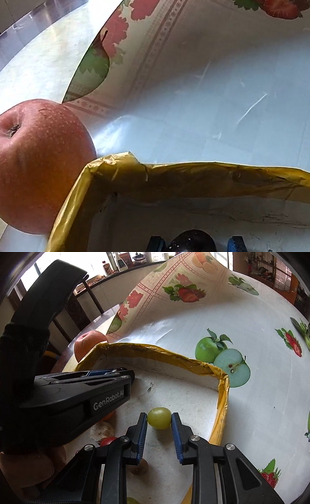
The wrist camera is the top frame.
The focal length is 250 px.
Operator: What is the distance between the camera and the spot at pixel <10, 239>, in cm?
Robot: 13.1
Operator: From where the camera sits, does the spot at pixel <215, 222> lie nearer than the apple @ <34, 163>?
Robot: No
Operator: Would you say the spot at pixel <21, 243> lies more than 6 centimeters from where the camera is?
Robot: Yes
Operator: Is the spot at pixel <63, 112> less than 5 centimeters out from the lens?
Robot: No
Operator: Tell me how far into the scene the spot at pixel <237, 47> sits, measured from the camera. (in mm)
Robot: 178
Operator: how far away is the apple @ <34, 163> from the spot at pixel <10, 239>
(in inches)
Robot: 3.0
